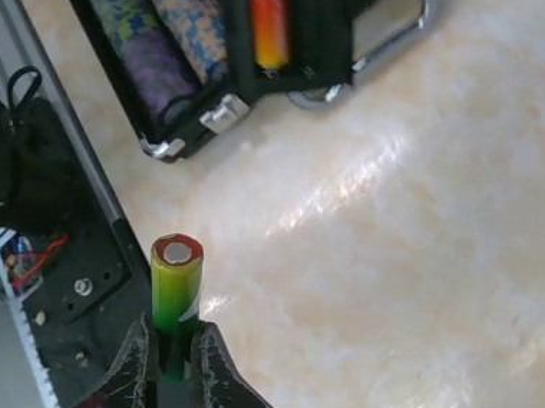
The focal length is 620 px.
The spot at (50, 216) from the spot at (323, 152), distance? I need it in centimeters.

21.0 cm

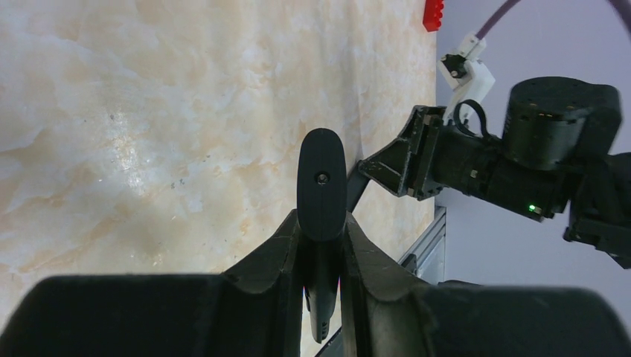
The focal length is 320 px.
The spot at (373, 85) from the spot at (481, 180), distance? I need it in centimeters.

20.8 cm

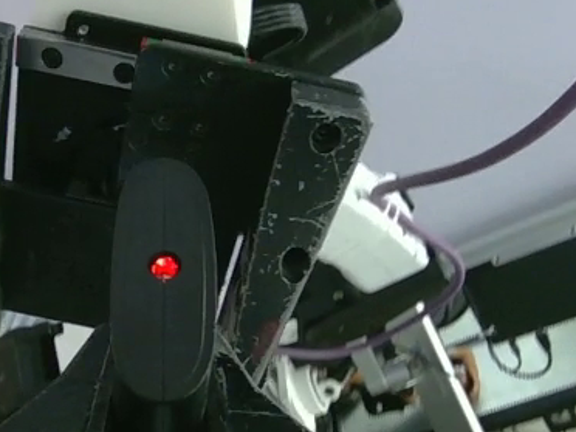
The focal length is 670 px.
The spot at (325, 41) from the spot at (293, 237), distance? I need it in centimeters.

9.8 cm

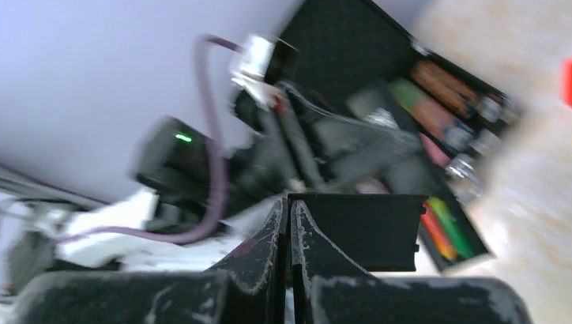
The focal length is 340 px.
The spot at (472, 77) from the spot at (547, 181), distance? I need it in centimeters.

17.0 cm

